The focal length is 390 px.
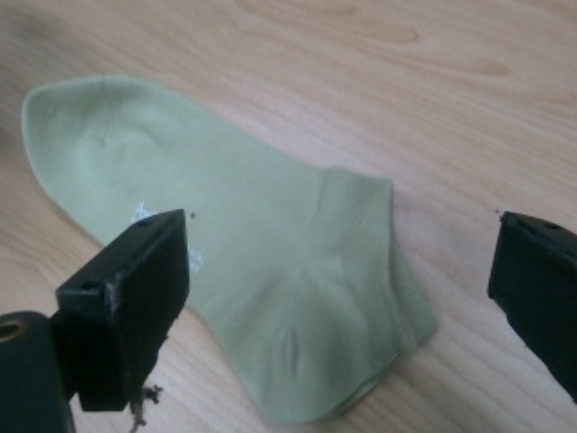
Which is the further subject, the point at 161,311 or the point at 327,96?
the point at 327,96

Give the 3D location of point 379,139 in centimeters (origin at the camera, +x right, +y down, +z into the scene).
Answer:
(4.4, -3.7, 19.0)

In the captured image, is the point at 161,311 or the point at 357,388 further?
the point at 357,388

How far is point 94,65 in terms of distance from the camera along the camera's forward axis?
0.780 feet

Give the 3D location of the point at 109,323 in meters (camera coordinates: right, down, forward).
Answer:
(-0.029, 0.017, 0.064)

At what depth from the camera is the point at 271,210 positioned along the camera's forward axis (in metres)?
0.181

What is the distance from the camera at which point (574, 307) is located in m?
0.069

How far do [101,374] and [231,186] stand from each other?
0.423 ft

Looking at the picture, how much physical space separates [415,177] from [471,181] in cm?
2.5

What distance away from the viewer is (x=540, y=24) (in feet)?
0.682

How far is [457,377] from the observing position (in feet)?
0.467

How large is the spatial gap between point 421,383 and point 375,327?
2.5cm

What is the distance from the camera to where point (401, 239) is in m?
0.168

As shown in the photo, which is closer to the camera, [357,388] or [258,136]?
[357,388]

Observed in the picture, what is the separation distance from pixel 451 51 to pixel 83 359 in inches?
8.60

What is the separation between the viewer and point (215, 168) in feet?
0.638

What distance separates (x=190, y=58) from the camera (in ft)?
0.755

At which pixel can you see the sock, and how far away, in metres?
(253,262), 0.172 metres
